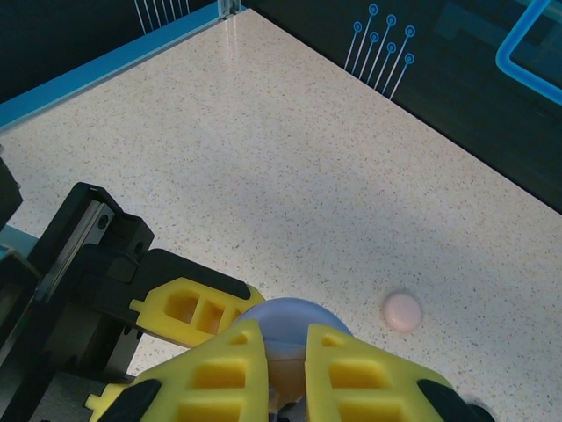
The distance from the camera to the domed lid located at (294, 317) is 4.0 in.
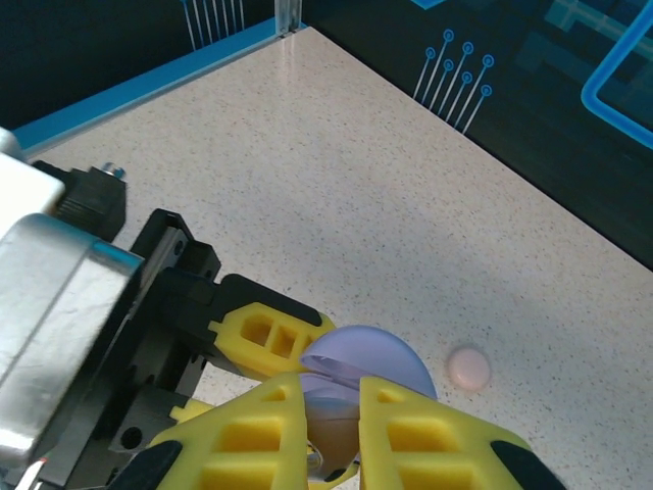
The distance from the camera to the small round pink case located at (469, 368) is 17.8 in.
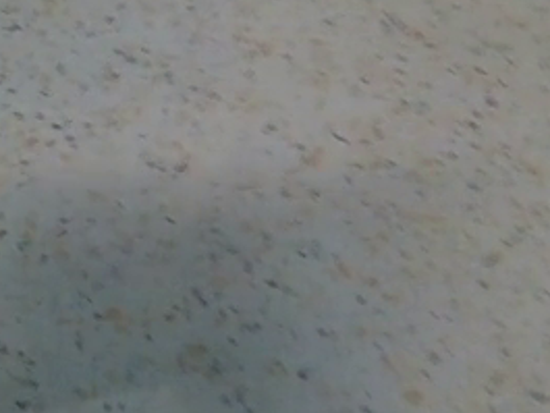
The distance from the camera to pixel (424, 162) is 9.5 in.
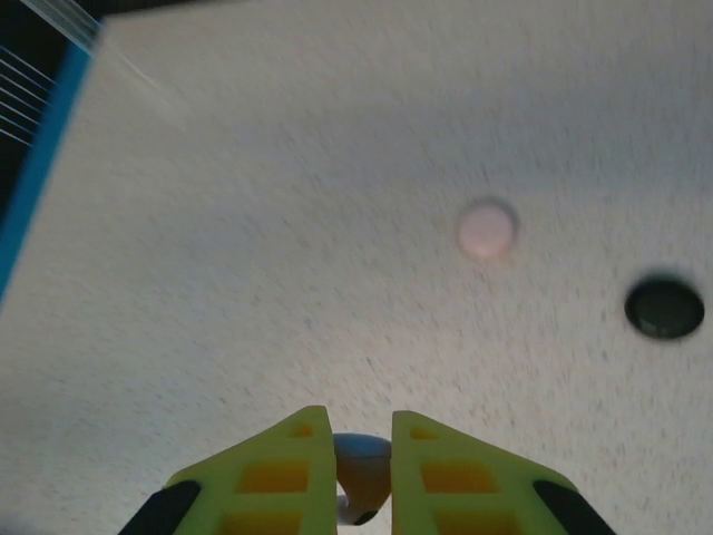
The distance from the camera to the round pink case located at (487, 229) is 14.5 in.
